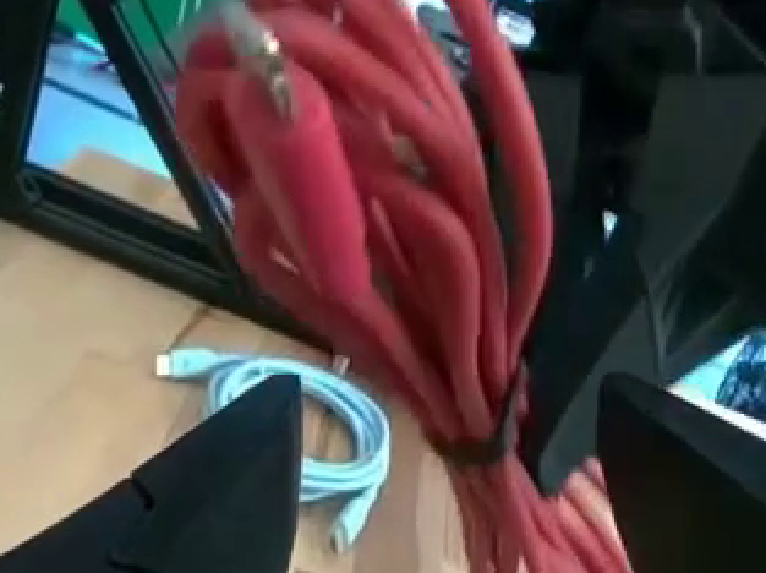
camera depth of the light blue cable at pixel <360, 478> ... 50.5 centimeters
